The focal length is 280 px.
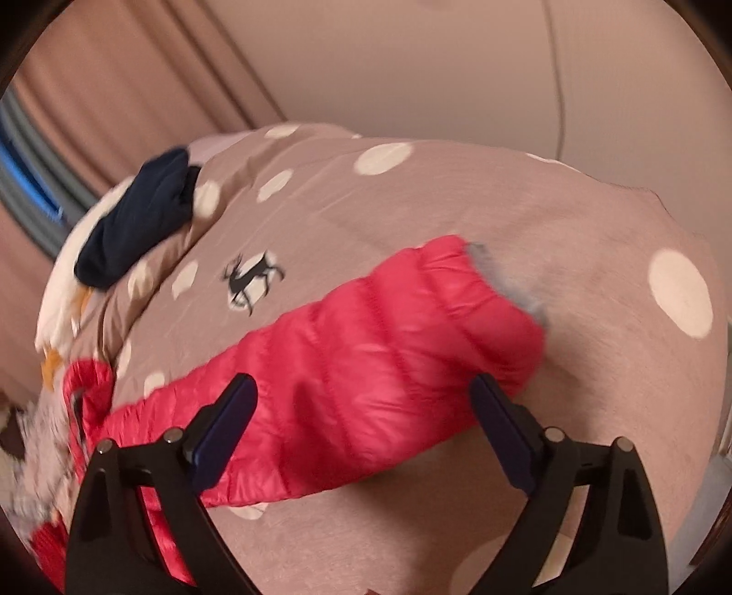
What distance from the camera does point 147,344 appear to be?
0.328m

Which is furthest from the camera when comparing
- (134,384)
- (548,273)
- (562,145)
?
(562,145)

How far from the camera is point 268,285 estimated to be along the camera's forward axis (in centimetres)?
26.7

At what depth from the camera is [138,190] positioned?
0.365 m

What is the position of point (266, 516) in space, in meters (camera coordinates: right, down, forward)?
(-0.072, 0.155, 0.146)

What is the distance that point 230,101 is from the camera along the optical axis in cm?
93.1

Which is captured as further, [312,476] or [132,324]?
[132,324]

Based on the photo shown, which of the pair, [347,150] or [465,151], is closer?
[465,151]

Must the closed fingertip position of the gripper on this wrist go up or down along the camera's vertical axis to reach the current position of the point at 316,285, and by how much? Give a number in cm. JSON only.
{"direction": "up", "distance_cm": 4.9}

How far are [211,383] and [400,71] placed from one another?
81.7cm

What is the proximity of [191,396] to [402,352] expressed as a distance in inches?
7.45

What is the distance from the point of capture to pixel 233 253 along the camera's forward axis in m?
0.336

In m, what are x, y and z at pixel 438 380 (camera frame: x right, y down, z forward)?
(0.033, 0.038, 0.125)

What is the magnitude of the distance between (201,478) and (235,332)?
21.0 centimetres

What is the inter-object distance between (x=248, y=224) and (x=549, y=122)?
0.649m

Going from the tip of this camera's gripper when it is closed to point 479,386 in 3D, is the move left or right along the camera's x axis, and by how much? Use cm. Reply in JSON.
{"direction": "right", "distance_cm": 4.3}

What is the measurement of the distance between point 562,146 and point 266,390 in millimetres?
723

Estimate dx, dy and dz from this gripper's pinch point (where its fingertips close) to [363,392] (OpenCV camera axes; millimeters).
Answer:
(-3, 11, 11)

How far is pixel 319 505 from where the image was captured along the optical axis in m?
0.142

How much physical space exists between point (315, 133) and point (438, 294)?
1.469 ft

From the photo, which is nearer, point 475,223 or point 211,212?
point 475,223

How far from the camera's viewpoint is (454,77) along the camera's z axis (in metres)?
0.500

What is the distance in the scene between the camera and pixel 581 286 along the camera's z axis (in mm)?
141

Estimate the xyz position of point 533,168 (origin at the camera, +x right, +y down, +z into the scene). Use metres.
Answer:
(0.153, -0.121, 0.205)

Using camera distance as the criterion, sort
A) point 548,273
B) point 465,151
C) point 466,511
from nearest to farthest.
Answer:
point 466,511 → point 548,273 → point 465,151

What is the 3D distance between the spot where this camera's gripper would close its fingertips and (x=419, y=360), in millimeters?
26

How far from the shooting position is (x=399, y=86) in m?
0.630
